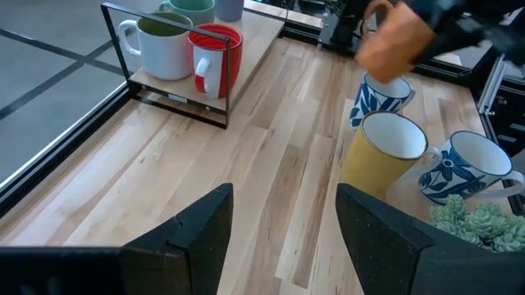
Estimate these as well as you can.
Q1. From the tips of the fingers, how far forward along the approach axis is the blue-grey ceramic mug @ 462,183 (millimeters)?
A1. 249 millimeters

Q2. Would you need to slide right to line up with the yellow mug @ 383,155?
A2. Yes

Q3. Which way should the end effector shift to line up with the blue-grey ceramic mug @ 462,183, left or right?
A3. Right

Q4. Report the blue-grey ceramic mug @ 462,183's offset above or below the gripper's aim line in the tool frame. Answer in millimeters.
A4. Down: 122 millimeters

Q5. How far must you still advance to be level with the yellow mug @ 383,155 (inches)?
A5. 9.0 inches

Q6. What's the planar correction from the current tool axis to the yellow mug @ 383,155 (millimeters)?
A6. Right: 146 millimeters and down: 71 millimeters

